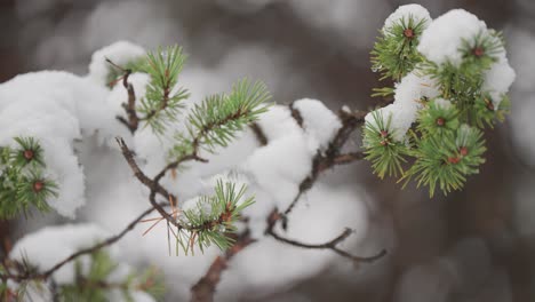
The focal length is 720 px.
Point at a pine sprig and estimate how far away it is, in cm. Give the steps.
Pixel: (437, 112)
Endpoints: (418, 185), (457, 12)
Span in the image = √((457 - 418)² + (185 - 12)²) = 177 px
Real span ≈ 12.9 cm
Depth = focal length × real span / span in the image = 720 × 12.9 / 177 = 52.5 cm
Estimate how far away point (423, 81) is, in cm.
54.4
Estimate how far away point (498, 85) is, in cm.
50.9
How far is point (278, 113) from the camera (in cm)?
68.8
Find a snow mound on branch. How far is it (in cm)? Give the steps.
Pixel: (280, 159)
Endpoints: (262, 220), (286, 106)
Span in the image = √((286 - 262)² + (220 - 106)²) = 116 px
Real span ≈ 10.6 cm
Depth = focal length × real span / span in the image = 720 × 10.6 / 116 = 65.8 cm
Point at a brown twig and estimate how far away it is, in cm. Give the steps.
Pixel: (318, 246)
Endpoints: (268, 227), (382, 256)
Span in the image = √((382 - 268)² + (256 - 227)²) = 118 px
Real span ≈ 10.8 cm
Depth = focal length × real span / span in the image = 720 × 10.8 / 118 = 65.9 cm
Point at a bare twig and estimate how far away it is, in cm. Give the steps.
Pixel: (79, 253)
Endpoints: (2, 278), (154, 209)
Span in the image = √((154 - 2)² + (278 - 209)²) = 167 px
Real span ≈ 14.2 cm
Depth = focal length × real span / span in the image = 720 × 14.2 / 167 = 61.2 cm
